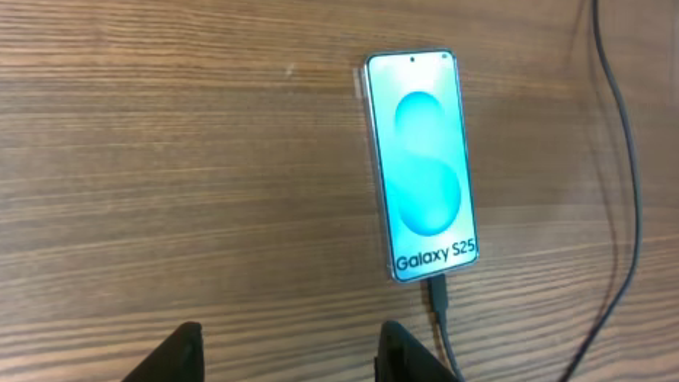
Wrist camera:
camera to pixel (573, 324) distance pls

Looks like 15.5 inches.

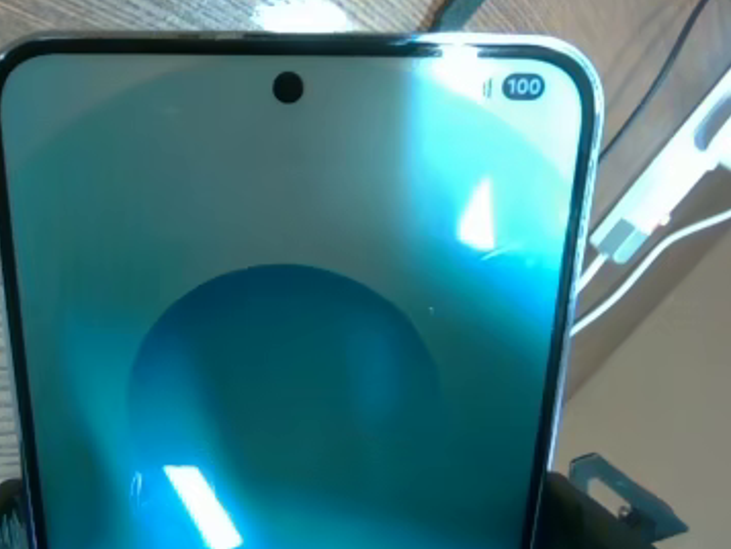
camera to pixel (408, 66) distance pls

Looks like 2.9 inches.

